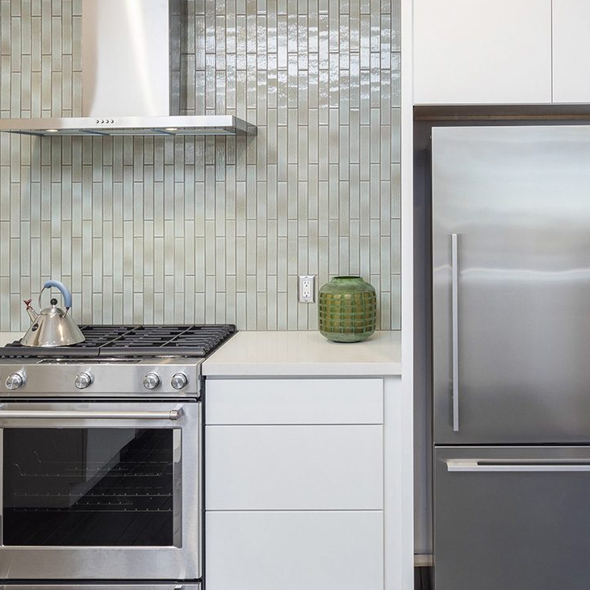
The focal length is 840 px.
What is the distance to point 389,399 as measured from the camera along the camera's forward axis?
8.69 feet

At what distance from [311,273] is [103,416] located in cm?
105

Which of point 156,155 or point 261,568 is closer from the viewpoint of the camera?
point 261,568

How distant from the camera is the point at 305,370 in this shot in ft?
8.64

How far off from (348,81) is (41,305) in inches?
59.2

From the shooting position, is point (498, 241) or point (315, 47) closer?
point (498, 241)

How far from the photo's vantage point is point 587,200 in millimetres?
2466

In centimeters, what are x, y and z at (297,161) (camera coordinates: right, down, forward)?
(1, -52, 330)

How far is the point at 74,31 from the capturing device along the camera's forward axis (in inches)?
131

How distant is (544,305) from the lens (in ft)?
8.17

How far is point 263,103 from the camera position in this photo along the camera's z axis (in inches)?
130

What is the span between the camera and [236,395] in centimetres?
266

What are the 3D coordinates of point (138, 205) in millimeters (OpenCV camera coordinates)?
(-615, -354, 3366)

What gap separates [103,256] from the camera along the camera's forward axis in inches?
133

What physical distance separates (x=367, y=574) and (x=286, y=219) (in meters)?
1.39

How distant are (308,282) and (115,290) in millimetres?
772

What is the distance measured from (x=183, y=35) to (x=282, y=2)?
0.41 meters

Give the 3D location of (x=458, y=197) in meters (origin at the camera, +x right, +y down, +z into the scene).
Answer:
(0.49, -0.30, 2.50)

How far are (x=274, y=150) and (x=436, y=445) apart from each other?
4.48 feet

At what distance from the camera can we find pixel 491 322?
250cm

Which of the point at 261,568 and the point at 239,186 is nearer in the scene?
the point at 261,568
